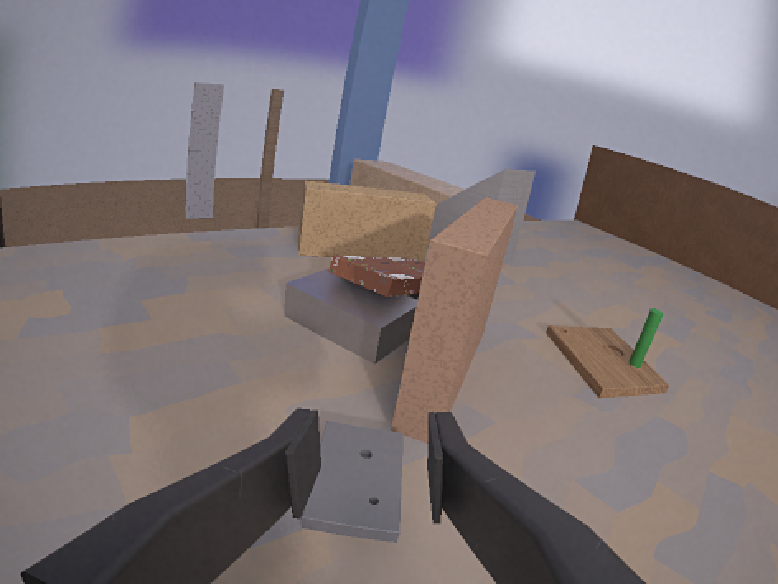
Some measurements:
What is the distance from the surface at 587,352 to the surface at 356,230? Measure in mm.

Around 281 millimetres

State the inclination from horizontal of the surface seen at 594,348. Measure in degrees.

Around 1 deg

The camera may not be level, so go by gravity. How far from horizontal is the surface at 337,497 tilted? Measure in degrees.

Around 0 deg

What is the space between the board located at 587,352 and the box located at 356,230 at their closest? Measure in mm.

Around 182 millimetres

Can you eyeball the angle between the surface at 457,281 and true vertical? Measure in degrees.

Around 0 deg

